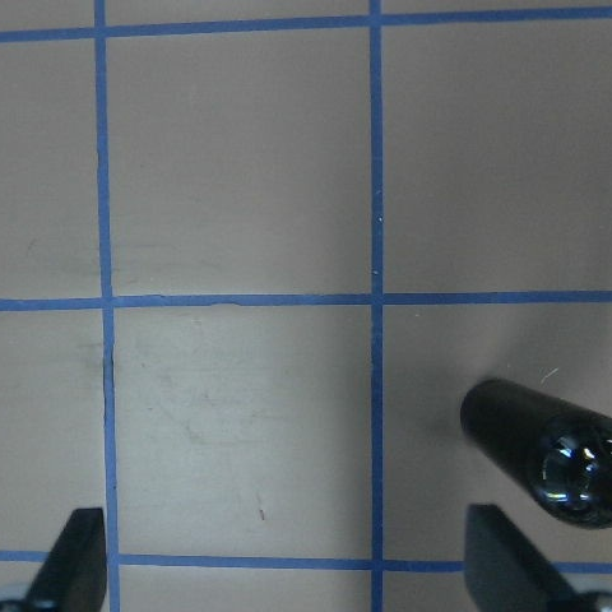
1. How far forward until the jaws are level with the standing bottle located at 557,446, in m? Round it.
0.19m
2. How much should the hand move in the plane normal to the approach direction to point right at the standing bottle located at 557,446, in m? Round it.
right 0.18m; down 0.05m
